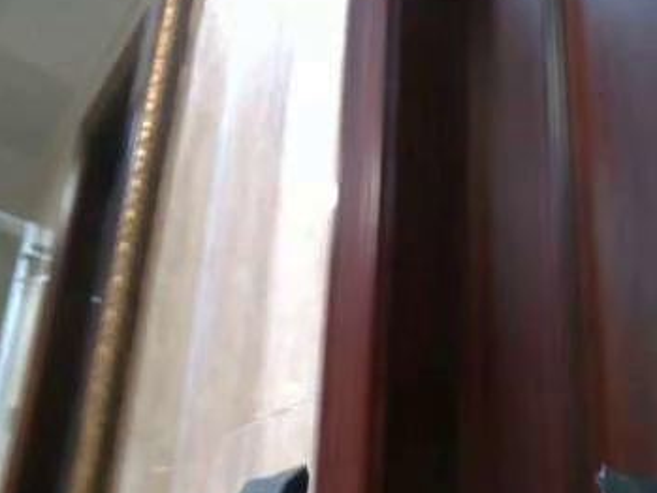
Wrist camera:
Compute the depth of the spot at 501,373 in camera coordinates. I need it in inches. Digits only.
22.7
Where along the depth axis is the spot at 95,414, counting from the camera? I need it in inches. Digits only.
31.5
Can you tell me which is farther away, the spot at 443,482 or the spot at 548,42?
spot at 548,42
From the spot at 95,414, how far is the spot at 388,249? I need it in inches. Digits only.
17.3
